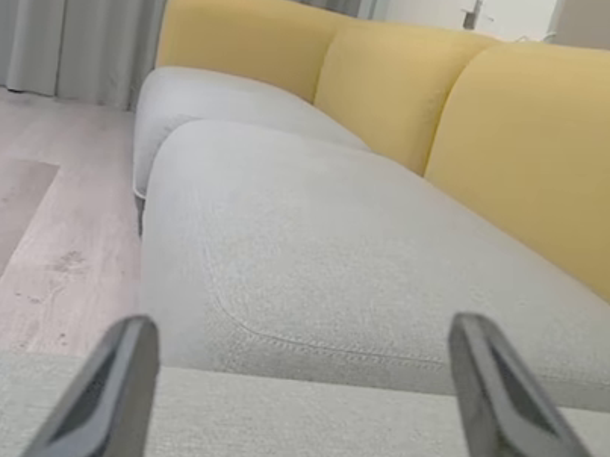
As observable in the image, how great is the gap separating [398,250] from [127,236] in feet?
3.594

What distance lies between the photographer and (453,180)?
1.583 metres

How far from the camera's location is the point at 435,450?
398 mm

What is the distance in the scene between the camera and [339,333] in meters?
0.642

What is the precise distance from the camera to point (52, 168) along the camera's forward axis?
2248mm

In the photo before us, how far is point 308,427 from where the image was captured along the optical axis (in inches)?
15.53

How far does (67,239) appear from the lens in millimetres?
1680

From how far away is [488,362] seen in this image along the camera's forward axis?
3.67 inches

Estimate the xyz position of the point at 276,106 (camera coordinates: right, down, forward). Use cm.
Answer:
(-7.8, -32.7, 202.8)

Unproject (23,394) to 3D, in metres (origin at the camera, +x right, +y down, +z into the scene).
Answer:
(-0.144, 0.085, 0.371)

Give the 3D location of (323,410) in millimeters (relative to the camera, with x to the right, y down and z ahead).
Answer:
(11, 107, 429)

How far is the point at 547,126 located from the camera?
1.276 m

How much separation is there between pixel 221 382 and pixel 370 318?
10.05 inches

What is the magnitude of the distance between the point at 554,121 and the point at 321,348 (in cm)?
80.6

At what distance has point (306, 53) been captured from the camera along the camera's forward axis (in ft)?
9.168

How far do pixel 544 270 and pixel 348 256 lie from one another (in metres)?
0.318
